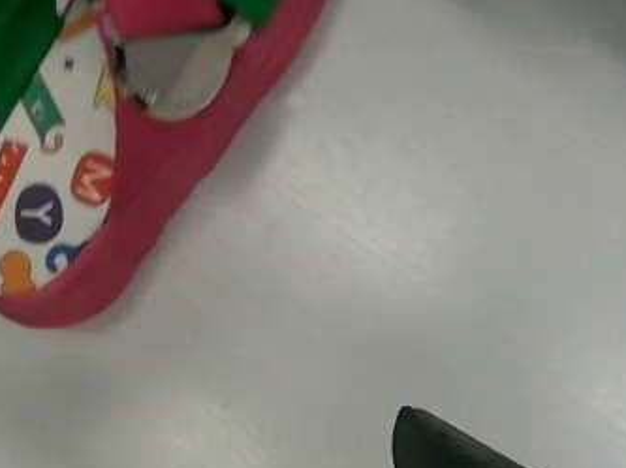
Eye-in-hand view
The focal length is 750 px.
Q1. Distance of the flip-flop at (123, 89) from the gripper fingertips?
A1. 16.4 cm

